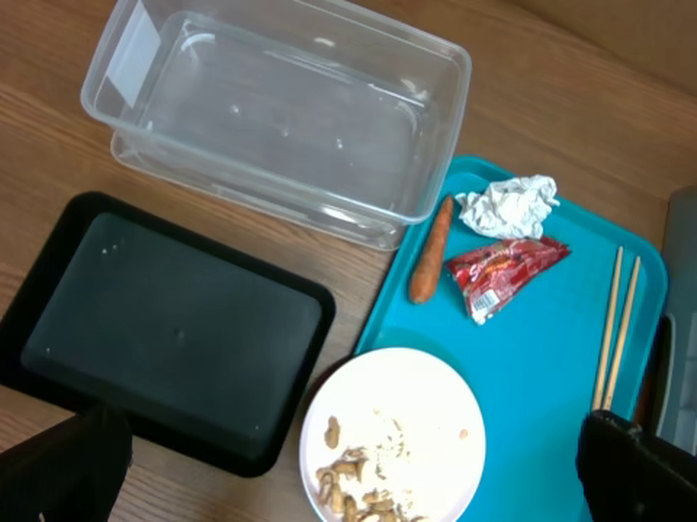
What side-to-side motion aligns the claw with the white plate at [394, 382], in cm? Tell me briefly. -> It comes to 3.8 centimeters right.
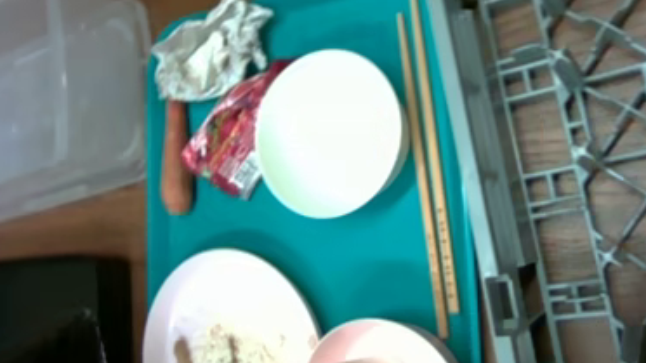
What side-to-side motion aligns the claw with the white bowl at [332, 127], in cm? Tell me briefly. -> It comes to 2.8 centimeters left.
